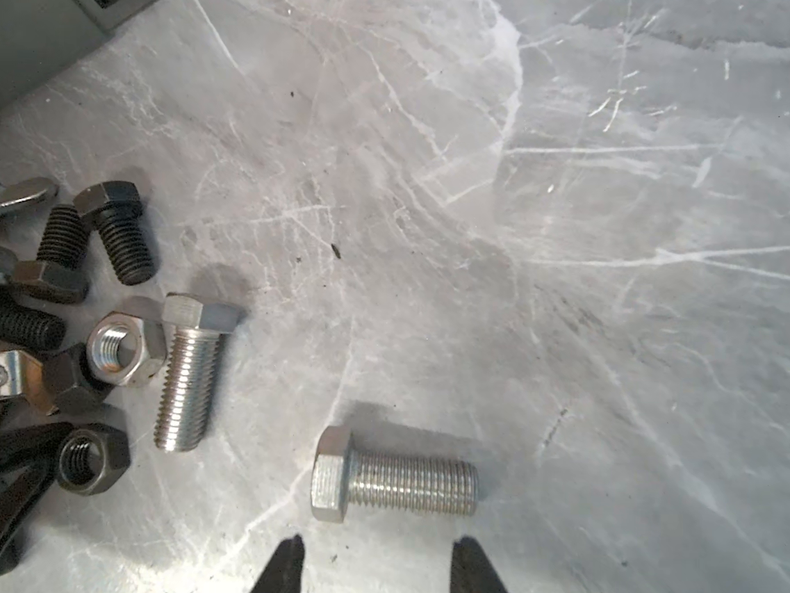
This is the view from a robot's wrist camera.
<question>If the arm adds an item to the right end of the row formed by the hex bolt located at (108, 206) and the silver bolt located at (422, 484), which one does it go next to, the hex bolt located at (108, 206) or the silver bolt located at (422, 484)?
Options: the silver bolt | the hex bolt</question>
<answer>the silver bolt</answer>
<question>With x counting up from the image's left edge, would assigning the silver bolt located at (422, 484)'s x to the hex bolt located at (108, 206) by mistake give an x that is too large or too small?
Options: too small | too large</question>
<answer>too large</answer>
